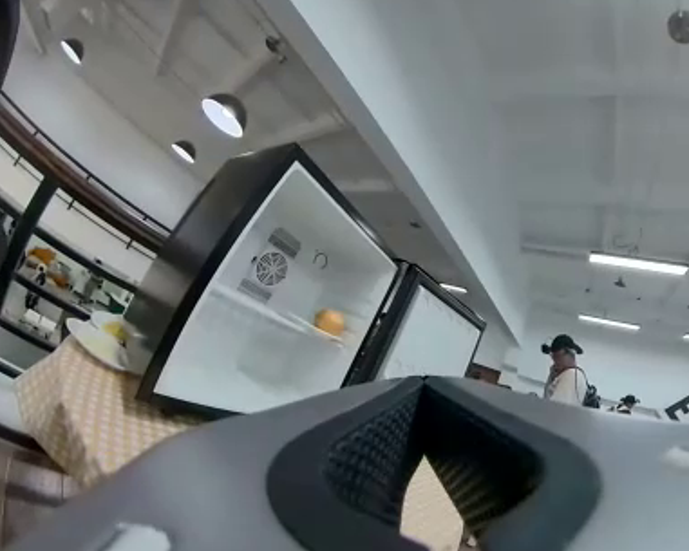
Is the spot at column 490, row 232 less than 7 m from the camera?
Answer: yep
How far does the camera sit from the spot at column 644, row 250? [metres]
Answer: Estimated at 2.385 m.
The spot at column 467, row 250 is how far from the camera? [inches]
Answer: 100.5 in or so.
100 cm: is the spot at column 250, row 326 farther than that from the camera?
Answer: nope
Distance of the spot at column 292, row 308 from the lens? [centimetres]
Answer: It's 75.1 cm away.
